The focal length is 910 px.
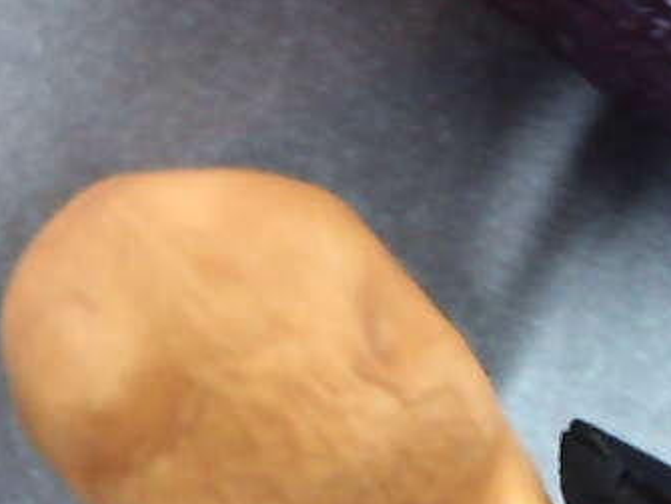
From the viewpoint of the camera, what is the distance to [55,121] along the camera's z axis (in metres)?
0.14

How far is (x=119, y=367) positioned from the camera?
0.347 ft

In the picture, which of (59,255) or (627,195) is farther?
(627,195)

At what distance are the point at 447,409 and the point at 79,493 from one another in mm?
48

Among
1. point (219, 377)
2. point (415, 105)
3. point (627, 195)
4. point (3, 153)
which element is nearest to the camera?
point (219, 377)

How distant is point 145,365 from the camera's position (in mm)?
105

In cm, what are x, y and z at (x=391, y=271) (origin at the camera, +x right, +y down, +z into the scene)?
(0.7, 0.2, 11.9)

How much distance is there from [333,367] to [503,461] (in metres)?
0.03

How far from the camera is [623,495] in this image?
0.379 feet

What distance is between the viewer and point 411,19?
162 millimetres

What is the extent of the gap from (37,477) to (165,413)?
2.40 inches

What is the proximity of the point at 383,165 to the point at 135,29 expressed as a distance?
0.164 ft

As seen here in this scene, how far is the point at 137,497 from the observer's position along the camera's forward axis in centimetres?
10.7

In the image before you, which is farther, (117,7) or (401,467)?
(117,7)

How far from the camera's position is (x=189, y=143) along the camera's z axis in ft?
0.50

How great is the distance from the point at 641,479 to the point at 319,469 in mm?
39

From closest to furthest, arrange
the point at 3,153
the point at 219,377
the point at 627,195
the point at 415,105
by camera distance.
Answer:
1. the point at 219,377
2. the point at 3,153
3. the point at 415,105
4. the point at 627,195

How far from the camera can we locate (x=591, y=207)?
184 millimetres

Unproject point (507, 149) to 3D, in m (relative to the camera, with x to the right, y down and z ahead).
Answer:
(0.032, -0.019, 0.174)

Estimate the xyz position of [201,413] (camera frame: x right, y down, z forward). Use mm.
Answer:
(-16, 19, 105)

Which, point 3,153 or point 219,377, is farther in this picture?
point 3,153

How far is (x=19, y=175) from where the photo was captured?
0.468 feet

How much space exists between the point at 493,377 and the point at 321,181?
5.5 centimetres
